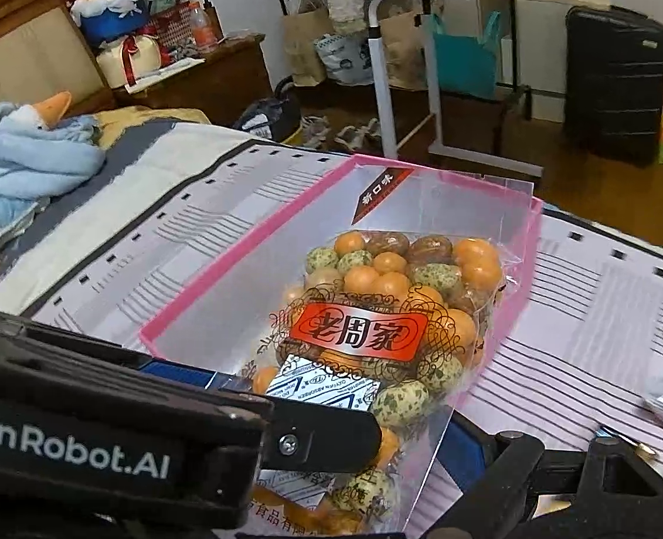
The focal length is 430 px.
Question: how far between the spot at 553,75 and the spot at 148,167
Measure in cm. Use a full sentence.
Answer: The actual distance between the spot at 553,75 and the spot at 148,167 is close to 143.9 cm.

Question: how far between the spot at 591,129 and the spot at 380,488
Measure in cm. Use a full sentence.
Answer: The actual distance between the spot at 591,129 and the spot at 380,488 is close to 157.5 cm.

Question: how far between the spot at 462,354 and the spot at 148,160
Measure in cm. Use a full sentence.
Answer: The actual distance between the spot at 462,354 and the spot at 148,160 is close to 86.2 cm.

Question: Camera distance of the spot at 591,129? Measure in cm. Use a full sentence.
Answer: The spot at 591,129 sits 128.0 cm from the camera.

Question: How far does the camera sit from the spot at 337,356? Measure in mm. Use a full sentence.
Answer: From the viewpoint of this photo, the spot at 337,356 is 139 mm away.

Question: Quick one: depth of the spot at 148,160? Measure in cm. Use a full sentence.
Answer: The distance between the lens and the spot at 148,160 is 83.7 cm.

